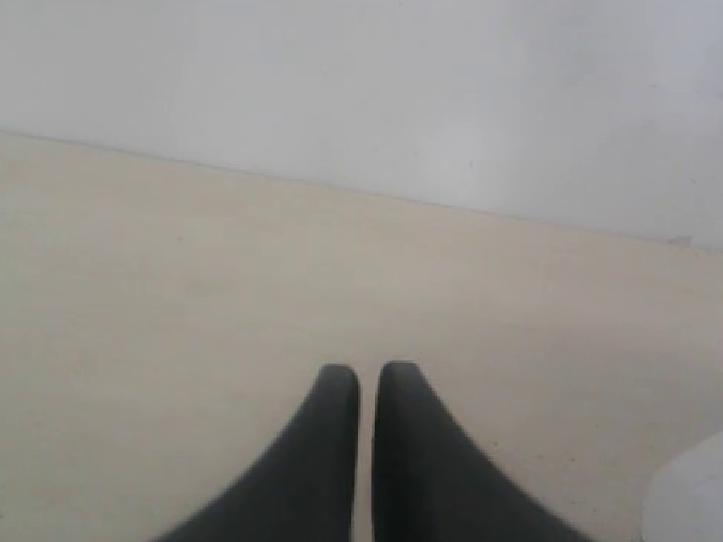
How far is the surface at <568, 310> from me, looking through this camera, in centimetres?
58.9
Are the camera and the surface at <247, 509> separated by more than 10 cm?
No
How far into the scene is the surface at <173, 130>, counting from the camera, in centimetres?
68.2
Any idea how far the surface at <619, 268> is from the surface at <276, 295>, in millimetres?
328
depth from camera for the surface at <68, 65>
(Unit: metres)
0.650
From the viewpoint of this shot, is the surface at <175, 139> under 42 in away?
Yes
